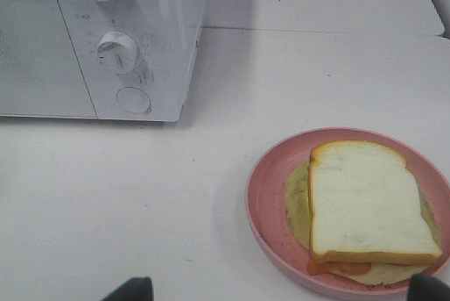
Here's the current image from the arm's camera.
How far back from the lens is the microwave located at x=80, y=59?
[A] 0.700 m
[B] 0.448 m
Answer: B
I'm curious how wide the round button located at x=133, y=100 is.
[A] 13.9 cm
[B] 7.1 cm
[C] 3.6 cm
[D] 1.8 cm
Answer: C
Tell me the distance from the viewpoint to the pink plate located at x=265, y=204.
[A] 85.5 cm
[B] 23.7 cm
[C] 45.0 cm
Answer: C
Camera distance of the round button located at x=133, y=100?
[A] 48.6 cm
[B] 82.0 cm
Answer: A
